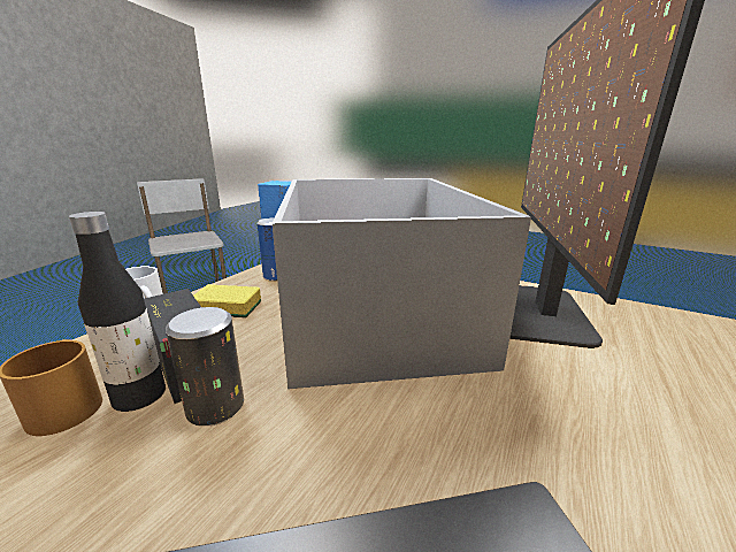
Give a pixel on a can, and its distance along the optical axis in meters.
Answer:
(206,365), 0.373 meters

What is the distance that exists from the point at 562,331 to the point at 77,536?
64.3cm

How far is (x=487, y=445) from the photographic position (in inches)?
15.04

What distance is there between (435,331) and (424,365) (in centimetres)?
5.2

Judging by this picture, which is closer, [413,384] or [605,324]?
[413,384]

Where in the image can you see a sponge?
[230, 298]

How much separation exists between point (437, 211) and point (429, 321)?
337 millimetres

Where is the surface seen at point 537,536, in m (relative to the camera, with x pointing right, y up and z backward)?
(0.136, -0.208, -0.284)

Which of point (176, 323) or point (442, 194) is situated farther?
point (442, 194)

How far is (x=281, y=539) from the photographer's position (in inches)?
11.05

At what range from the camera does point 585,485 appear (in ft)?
1.112

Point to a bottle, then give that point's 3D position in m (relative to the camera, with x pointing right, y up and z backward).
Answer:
(115, 319), at (-0.273, -0.047, -0.385)

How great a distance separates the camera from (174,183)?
2.513 m

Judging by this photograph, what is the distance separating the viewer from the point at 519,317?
62.8cm

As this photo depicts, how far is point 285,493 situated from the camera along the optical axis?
329 mm

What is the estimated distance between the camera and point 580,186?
0.476 m

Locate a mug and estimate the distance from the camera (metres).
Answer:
(52, 390), 0.379 metres

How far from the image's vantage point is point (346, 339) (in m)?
0.449

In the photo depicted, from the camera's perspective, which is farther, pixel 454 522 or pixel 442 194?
pixel 442 194

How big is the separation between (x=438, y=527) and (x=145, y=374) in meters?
0.360

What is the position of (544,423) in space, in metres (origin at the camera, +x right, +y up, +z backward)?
(0.204, -0.171, -0.411)
